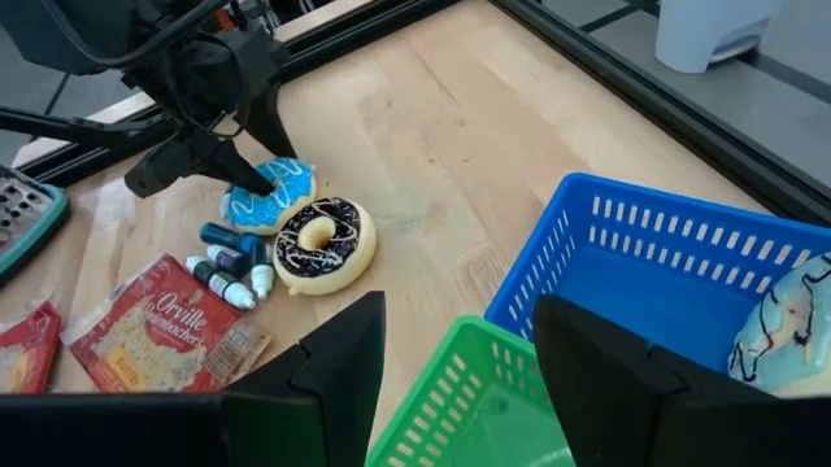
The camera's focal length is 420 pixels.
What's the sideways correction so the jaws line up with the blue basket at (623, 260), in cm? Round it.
right: 12 cm
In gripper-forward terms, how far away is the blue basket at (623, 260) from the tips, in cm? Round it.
about 15 cm
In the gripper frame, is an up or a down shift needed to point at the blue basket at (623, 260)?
down
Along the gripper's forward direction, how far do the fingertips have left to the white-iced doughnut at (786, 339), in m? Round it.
about 0.05 m
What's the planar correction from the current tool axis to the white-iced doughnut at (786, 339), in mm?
right: 139 mm and down: 43 mm
